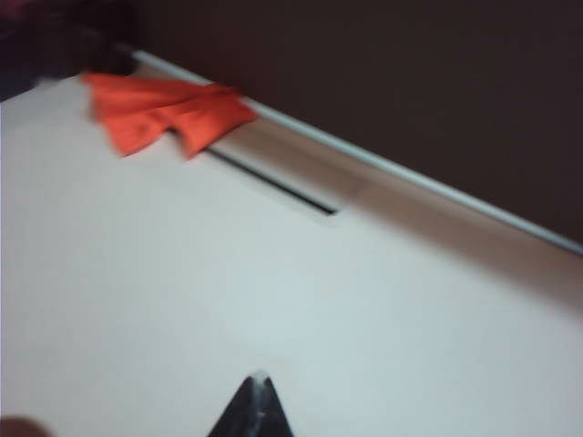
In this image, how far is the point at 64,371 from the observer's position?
1.153ft

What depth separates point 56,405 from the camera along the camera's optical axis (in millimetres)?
331

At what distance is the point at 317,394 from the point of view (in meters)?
0.362

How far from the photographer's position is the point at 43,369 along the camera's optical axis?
35.1 cm

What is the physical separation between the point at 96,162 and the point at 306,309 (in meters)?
0.351

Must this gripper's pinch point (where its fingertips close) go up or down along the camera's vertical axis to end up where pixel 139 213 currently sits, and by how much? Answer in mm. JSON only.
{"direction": "up", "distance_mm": 42}

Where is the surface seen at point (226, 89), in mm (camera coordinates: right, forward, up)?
(-113, 666, 205)

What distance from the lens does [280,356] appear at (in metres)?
0.384

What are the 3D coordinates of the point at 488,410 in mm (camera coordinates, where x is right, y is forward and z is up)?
(171, 370, -171)

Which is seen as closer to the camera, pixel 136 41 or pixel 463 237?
pixel 463 237

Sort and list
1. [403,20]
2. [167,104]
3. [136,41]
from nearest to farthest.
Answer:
1. [403,20]
2. [167,104]
3. [136,41]

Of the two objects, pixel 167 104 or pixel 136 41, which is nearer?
pixel 167 104

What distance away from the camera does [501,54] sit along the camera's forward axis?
17.74 inches

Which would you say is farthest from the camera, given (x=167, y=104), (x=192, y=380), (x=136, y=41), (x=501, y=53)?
(x=136, y=41)

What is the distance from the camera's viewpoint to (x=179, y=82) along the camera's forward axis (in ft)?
2.268

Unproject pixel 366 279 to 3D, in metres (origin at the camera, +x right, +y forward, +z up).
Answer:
(0.078, 0.463, -0.069)

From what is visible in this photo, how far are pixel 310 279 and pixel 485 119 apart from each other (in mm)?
284

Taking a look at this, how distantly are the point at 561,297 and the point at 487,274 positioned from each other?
0.084 m

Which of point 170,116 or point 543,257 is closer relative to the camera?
point 543,257

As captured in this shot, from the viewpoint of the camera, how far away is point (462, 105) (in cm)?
50.3

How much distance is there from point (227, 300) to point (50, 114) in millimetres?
438

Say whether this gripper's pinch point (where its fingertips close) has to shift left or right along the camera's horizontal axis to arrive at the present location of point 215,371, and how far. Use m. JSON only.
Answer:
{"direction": "left", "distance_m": 0.063}

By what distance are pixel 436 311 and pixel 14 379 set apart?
0.397 m

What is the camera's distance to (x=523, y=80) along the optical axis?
1.490ft

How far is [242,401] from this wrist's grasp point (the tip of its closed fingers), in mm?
11

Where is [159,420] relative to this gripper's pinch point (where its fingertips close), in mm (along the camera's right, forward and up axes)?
(-100, 237, -125)

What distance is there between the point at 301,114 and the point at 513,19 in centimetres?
30.8
